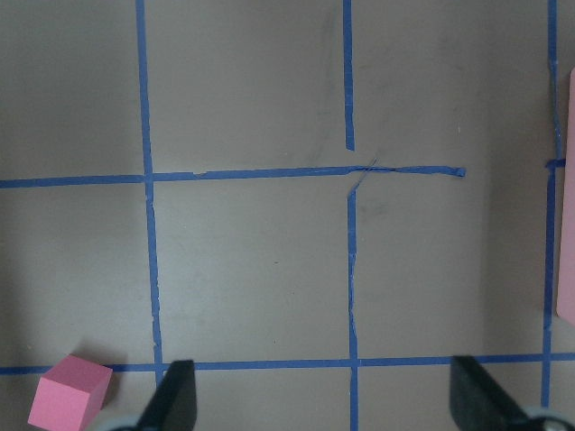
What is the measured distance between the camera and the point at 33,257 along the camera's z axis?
0.515 metres

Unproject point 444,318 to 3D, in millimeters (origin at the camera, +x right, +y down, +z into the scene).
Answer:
(191, 126, 509)

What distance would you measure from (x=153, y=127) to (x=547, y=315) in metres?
0.527

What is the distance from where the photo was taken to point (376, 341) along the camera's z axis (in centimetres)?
51.3

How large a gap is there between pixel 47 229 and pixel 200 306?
21.0 cm

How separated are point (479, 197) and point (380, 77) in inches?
7.24

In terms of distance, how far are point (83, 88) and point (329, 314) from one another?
40.0 centimetres

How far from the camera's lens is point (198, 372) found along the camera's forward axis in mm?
523

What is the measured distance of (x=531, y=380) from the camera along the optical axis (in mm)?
513

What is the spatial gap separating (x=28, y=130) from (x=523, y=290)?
62.8 centimetres

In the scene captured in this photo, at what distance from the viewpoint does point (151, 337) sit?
1.705ft

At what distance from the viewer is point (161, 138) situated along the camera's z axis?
1.642ft

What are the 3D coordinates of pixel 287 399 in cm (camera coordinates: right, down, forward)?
(0.0, 23.1, 52.3)

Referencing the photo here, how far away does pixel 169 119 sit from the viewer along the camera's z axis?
0.499m

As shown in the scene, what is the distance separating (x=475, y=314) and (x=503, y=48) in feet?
1.034

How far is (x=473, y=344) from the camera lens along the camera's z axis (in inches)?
20.11

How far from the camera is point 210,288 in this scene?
1.684 feet

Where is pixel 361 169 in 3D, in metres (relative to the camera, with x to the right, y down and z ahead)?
(0.088, -0.054, 0.497)
